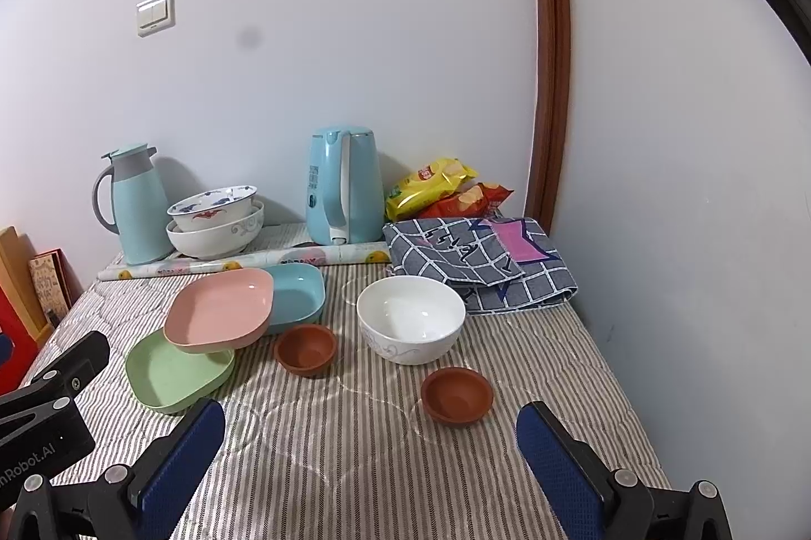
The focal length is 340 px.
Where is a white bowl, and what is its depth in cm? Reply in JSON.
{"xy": [411, 318], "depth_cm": 42.8}
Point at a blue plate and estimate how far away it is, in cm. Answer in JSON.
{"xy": [298, 296], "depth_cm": 49.8}
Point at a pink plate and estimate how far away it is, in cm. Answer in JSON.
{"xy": [221, 310], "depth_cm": 42.6}
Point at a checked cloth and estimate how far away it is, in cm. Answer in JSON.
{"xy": [482, 264], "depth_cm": 49.7}
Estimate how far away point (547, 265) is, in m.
0.48
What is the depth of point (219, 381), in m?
0.35
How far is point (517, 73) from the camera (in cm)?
55.4
